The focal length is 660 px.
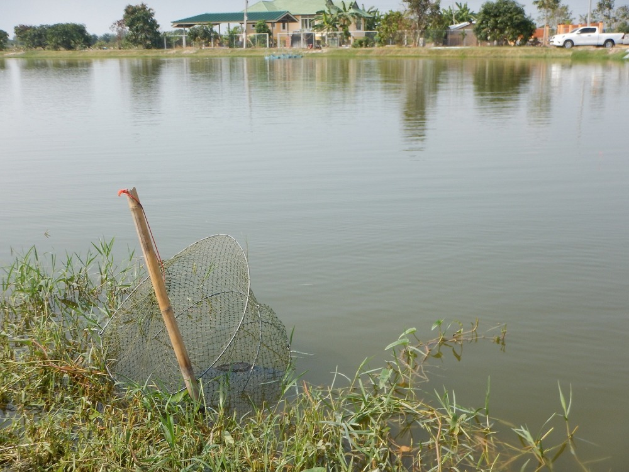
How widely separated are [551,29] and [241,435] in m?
72.2

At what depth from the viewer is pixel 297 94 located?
2222 cm

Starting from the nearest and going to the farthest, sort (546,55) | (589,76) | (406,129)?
(406,129) < (589,76) < (546,55)

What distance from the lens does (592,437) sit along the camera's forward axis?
373 cm

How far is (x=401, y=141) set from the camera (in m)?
12.8

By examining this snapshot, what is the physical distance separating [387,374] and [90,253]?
3.22 meters

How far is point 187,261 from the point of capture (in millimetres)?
5066

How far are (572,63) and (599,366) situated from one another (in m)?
35.6

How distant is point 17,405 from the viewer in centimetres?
385

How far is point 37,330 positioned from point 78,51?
71.4 metres

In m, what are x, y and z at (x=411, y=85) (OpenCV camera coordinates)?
(3.62, -5.64, 24.64)

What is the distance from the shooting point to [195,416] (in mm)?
3625

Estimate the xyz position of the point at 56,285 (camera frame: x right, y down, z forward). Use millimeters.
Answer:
(-2088, 400, 5332)

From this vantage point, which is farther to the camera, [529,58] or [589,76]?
[529,58]

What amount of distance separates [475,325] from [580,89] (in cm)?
1893

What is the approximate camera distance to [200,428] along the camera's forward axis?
3562 millimetres

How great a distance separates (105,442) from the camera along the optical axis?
10.8 ft

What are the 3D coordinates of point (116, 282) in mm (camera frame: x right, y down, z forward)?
(-1637, 387, 5426)

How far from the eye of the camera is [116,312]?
430 cm

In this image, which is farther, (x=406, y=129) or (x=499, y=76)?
(x=499, y=76)

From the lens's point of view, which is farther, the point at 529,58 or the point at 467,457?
the point at 529,58

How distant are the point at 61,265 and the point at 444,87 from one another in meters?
19.4

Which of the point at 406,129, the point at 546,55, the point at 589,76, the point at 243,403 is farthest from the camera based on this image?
the point at 546,55
